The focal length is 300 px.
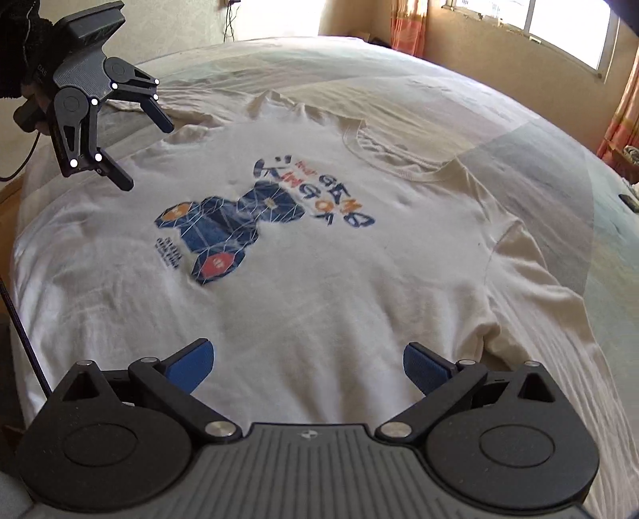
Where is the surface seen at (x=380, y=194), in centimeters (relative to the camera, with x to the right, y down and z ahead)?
(7.1, -8.0, 28.6)

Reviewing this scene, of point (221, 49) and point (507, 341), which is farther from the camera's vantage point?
point (221, 49)

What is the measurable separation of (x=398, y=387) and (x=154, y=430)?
14.4cm

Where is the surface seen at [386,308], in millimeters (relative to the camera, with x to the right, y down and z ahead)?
(53, 23, 198)

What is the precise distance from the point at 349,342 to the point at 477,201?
9.14 inches

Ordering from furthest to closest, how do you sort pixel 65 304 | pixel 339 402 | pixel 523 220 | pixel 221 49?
1. pixel 221 49
2. pixel 523 220
3. pixel 65 304
4. pixel 339 402

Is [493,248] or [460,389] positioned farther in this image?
[493,248]

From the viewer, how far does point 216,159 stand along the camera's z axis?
313mm

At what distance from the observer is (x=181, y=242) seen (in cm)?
22.6

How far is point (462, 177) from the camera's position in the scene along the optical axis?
30.4 cm

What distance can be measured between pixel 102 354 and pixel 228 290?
0.103 m

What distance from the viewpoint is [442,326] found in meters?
0.185

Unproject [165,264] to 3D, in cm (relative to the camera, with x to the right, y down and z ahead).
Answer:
(-11.1, -0.8, 21.1)

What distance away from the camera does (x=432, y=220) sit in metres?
0.265

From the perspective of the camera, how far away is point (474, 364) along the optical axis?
0.269ft

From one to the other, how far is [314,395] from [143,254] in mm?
170

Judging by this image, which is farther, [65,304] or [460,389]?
[65,304]

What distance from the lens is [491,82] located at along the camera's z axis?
159.2 centimetres

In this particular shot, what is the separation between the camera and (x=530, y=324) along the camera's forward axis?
193 millimetres

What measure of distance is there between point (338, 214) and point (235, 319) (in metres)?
0.131

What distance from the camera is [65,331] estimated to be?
164mm

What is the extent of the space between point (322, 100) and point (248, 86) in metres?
0.168

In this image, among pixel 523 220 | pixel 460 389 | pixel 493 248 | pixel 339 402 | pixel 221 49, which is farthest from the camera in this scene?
pixel 221 49
